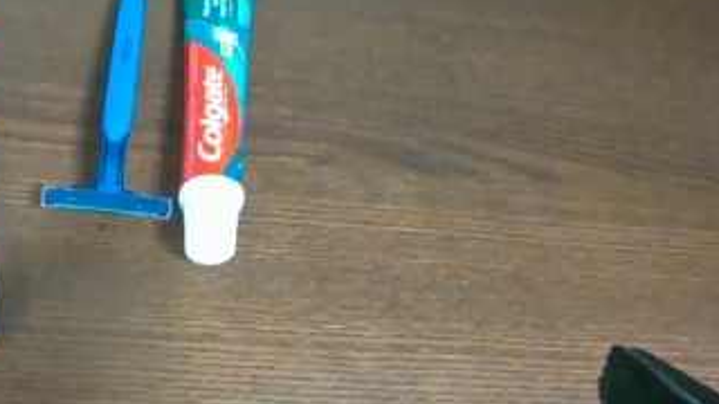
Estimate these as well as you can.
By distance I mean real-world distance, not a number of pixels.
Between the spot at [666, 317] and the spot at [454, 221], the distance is 8.3 cm.
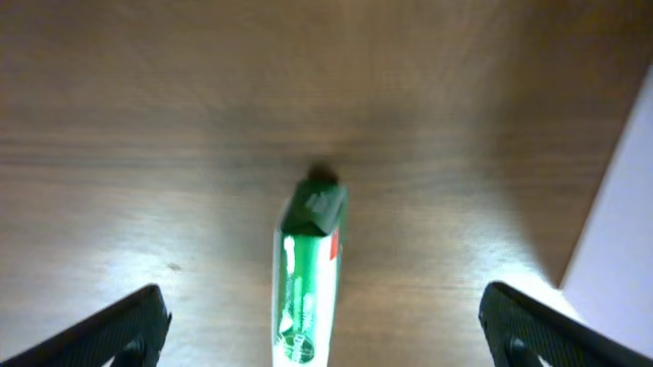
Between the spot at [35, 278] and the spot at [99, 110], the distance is 14.8 cm.
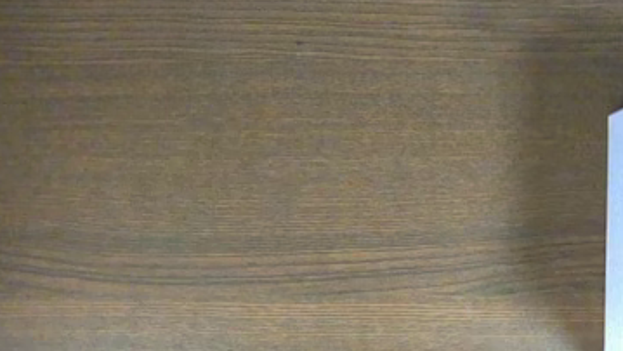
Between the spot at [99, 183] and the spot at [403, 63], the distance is 24.0 cm.
